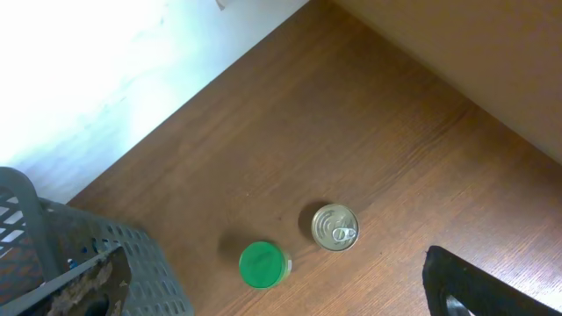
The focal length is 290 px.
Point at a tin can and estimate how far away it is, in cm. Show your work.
Location: (334, 227)
Opposite edges: (311, 227), (357, 227)
Apparent span = 357 - 311 = 46 px
Actual span ≈ 7.4 cm
Depth = focal length · actual span / apparent span = 290 · 7.4 / 46 = 46.7 cm
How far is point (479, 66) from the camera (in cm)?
44.3
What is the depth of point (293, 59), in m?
0.613
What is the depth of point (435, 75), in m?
0.534
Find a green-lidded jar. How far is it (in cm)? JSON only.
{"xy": [264, 265], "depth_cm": 41.2}
